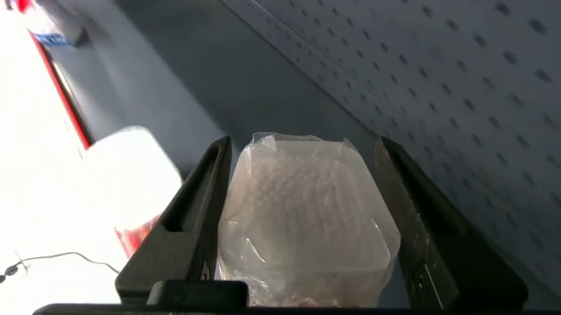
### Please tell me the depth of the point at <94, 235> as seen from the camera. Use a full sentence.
The camera sees the point at <94, 235> at a depth of 30.1 cm.

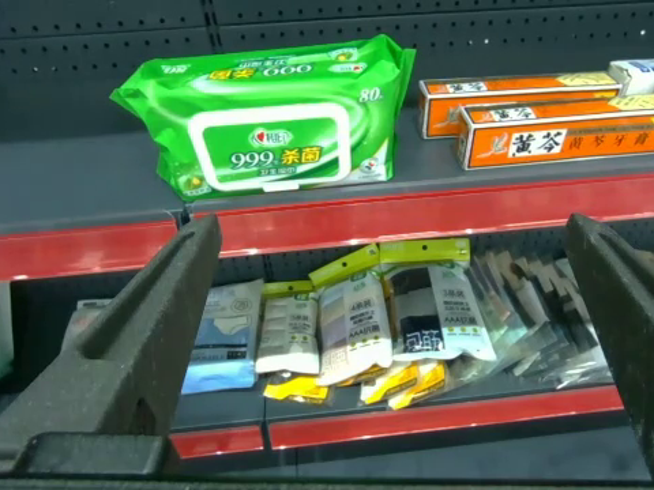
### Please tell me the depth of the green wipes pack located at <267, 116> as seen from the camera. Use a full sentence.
The camera sees the green wipes pack located at <267, 116> at a depth of 31.8 cm.

